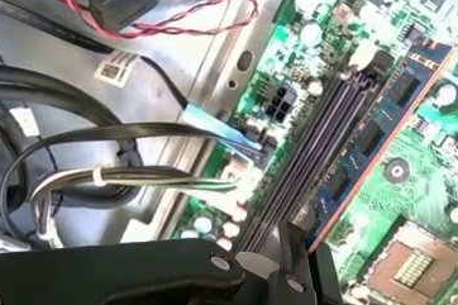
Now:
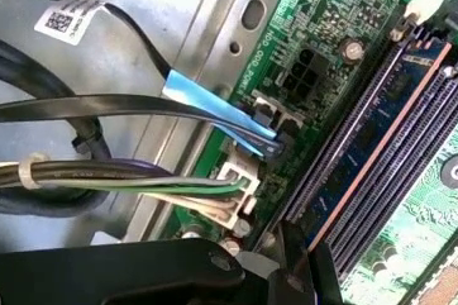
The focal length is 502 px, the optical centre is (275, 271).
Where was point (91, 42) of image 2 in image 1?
[132, 84]
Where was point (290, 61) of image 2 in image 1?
[271, 94]
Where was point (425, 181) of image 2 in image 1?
[374, 178]
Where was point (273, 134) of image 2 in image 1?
[260, 147]
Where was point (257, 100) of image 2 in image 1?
[248, 122]
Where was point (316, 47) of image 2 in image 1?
[289, 85]
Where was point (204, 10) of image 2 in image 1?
[210, 57]
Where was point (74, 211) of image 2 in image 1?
[113, 204]
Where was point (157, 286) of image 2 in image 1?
on the gripper
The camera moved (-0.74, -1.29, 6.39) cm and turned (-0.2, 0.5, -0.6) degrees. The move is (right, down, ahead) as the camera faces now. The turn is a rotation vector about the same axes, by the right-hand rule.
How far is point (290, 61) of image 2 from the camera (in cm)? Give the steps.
Match in image 1: (271, 94)
Lens distortion: small
Without the rotation = (271, 94) rotated by (0.2, -0.5, 0.6) degrees = (268, 92)
Disparity in y = 92 − 61 = 31 px
Pixels from centre = 92 − 271 = -179 px
Depth = (focal length × move down − pixels from centre × move ahead) ÷ disparity = (502 × (-1.29) − (-179) × 6.39) ÷ 31 = (-647.58 − (-1143.81)) ÷ 31 = 496.23 ÷ 31 = 16.0 cm
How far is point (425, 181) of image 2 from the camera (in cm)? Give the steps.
Match in image 1: (374, 178)
Lens distortion: small
Without the rotation = (374, 178) rotated by (0.2, -0.5, 0.6) degrees = (370, 177)
Disparity in x = 370 − 425 = -55 px
Pixels from centre = 370 − 275 = 95 px
Depth = (focal length × move right − pixels from centre × move ahead) ÷ disparity = (502 × (-0.74) − 95 × 6.39) ÷ (-55) = (-371.48 − 607.05) ÷ (-55) = -978.53 ÷ (-55) = 17.8 cm
